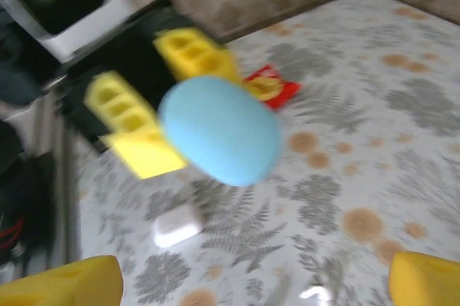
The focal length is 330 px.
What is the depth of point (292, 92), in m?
0.52
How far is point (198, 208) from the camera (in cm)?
40.4
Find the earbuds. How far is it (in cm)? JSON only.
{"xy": [322, 295], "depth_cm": 30.3}
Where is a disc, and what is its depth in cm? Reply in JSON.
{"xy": [221, 129], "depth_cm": 14.1}
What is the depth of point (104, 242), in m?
0.41
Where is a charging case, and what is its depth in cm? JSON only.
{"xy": [178, 225], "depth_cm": 38.0}
